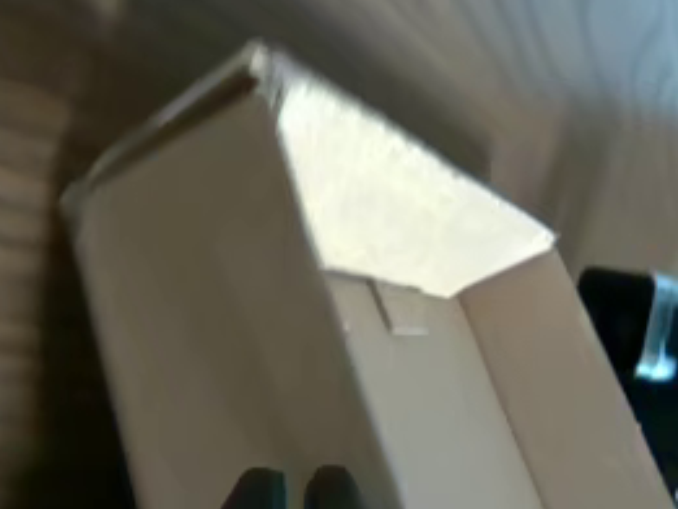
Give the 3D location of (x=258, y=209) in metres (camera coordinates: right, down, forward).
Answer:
(-0.011, -0.006, 0.114)

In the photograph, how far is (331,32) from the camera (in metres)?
0.19

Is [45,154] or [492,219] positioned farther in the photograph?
[492,219]

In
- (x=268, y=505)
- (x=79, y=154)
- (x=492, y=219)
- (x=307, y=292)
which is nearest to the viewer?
(x=268, y=505)

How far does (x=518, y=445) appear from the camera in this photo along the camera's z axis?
28.4cm

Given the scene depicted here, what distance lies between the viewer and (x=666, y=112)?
618 millimetres

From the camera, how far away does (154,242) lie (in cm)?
12.1

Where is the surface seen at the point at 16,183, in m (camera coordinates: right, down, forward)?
(-0.049, -0.011, 0.124)

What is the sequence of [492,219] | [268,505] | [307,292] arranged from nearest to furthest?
[268,505]
[307,292]
[492,219]

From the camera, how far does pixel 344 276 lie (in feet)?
0.70

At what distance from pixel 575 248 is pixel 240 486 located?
442 mm

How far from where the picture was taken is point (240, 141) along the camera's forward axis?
0.12 meters

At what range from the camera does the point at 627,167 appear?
561 mm

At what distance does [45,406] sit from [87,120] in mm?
52

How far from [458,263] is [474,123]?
0.185ft

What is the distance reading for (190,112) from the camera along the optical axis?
0.391ft

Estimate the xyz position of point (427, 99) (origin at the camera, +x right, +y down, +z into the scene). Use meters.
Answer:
(0.025, -0.045, 0.245)

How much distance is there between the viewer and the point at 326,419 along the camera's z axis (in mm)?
109

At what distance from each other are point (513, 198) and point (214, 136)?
259mm

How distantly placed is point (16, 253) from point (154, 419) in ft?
0.11

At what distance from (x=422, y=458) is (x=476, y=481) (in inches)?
1.41

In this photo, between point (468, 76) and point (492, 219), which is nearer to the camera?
point (492, 219)

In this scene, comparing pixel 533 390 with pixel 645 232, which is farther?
pixel 645 232
